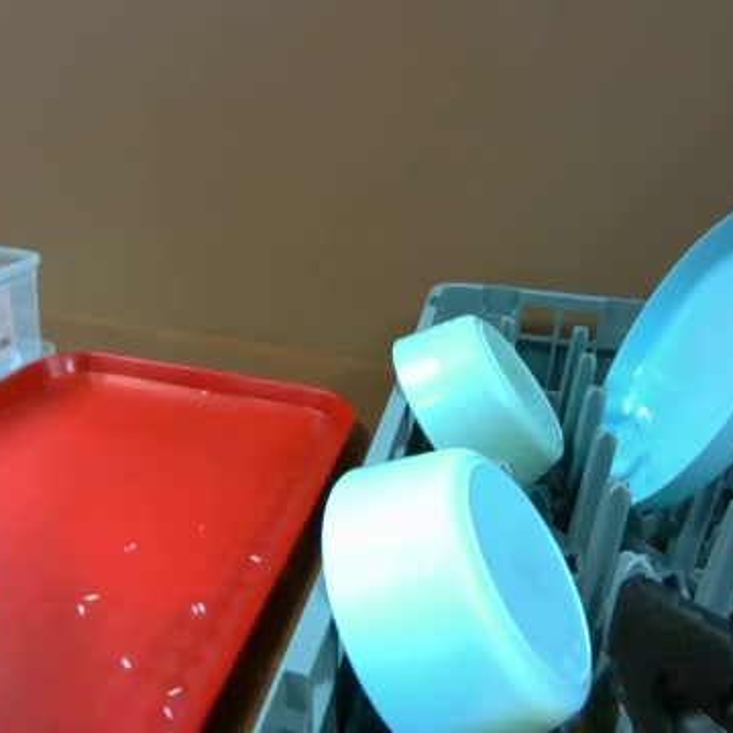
Question: gripper to the red tray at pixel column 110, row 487: go left or go right?
Answer: Left.

Question: Depth reading at the red tray, in millimeters? No need to be exact.
Answer: 447 mm.

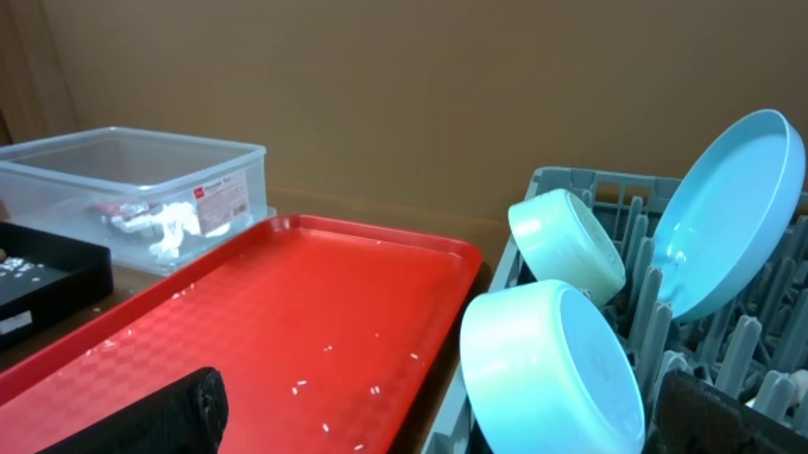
Question: gripper to the red tray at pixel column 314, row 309: go left or go right?
Answer: Left.

Question: Depth reading at the red tray, in millimeters? No need to be exact.
Answer: 444 mm.

